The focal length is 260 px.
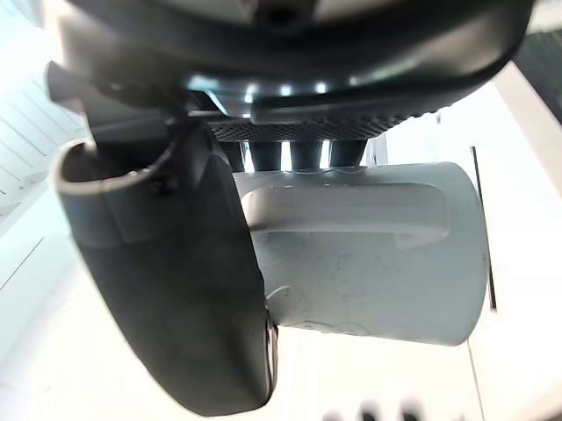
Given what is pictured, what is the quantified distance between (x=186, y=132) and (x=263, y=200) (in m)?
0.043

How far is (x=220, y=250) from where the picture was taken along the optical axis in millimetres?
56

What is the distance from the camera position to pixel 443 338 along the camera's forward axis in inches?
3.43

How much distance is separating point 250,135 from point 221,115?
1.7 centimetres

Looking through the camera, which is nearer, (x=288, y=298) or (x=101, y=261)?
(x=101, y=261)

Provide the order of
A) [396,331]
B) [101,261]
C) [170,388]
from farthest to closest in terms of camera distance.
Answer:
1. [396,331]
2. [170,388]
3. [101,261]

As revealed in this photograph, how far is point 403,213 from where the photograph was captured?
80 mm

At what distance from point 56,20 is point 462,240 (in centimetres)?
10.3

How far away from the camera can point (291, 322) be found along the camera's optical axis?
84 mm

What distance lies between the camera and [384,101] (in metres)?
0.054

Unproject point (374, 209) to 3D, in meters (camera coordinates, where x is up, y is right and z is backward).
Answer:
(0.002, 0.027, -0.081)

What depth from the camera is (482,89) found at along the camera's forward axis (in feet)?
1.493

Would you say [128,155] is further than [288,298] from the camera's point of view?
No

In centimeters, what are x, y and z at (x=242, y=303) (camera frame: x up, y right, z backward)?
(-2.1, -1.0, -6.3)

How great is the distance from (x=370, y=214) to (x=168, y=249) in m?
0.058

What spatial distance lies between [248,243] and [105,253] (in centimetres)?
3.0

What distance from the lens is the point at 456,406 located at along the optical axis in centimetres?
61.3

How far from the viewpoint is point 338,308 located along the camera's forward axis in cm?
8.3

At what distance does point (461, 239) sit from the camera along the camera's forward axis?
0.259ft

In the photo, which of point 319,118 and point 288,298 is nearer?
point 319,118

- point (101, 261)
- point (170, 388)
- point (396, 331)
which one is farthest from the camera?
point (396, 331)

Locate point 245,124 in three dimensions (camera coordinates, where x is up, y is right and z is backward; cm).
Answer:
(2.6, -1.1, -7.6)

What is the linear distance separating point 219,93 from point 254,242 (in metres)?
0.045
